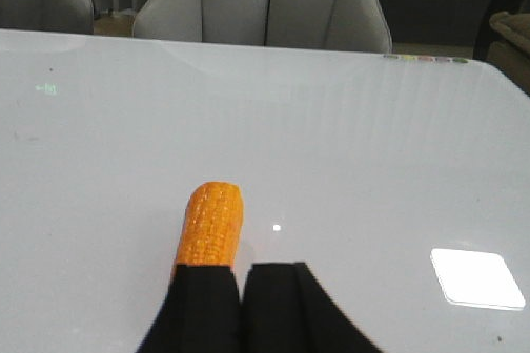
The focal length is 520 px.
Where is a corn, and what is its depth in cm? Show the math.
Pixel: (213, 212)
Endpoints: (185, 220), (239, 230)
Size in the image = √((239 − 185)² + (230 − 220)²) = 55 px
True size ≈ 4.0 cm
Distance = focal length × true size ÷ size in the image = 520 × 4.0 ÷ 55 = 37.8 cm
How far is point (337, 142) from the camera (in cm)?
57.8
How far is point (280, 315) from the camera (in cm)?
9.6
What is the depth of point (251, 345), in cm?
8.9
